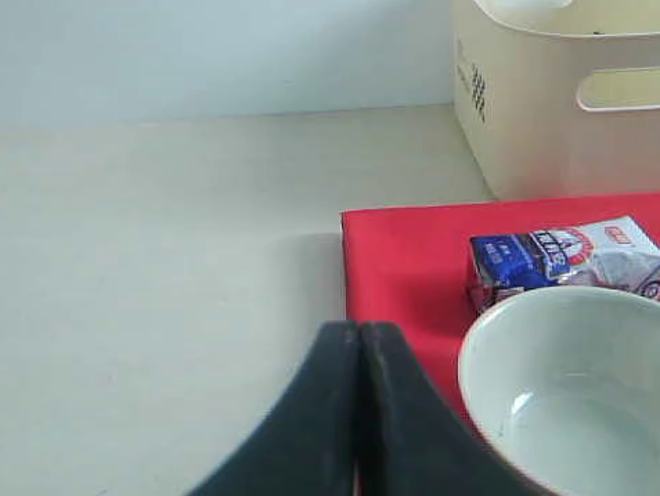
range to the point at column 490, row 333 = 31.1 centimetres
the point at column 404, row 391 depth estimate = 9.2 centimetres
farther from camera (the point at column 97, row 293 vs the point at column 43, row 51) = the point at column 43, row 51
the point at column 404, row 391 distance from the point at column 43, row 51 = 63.7 centimetres
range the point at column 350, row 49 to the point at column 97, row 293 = 33.2 centimetres
